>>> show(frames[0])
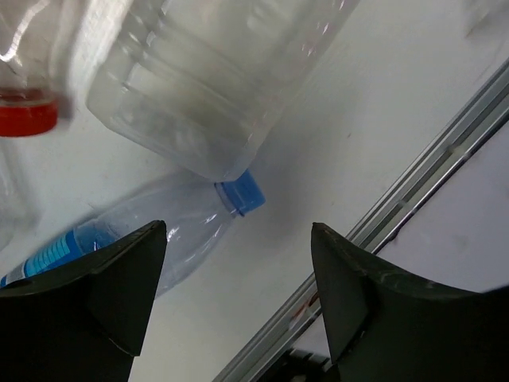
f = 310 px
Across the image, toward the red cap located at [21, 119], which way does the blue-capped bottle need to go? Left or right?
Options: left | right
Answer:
left
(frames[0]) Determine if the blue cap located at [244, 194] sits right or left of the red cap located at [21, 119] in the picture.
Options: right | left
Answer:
right
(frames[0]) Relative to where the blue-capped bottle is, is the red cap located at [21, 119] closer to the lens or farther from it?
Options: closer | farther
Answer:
closer
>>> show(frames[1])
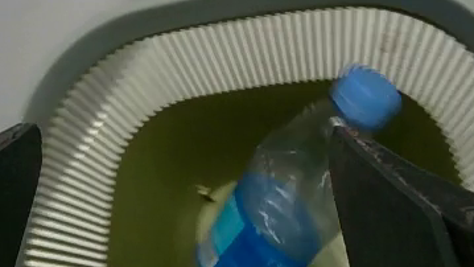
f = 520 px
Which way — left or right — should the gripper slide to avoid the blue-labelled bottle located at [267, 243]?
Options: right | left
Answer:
left
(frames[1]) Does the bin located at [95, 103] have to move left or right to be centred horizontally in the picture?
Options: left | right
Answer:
right
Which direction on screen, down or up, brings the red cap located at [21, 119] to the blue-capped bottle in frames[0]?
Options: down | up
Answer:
down
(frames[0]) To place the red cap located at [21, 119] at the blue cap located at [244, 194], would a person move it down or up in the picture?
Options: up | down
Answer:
down
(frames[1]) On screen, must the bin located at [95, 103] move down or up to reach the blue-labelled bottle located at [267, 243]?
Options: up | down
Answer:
down
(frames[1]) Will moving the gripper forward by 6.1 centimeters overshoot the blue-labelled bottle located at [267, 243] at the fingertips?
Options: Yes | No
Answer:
Yes
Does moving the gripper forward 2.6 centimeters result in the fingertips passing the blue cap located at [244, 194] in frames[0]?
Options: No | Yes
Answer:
No
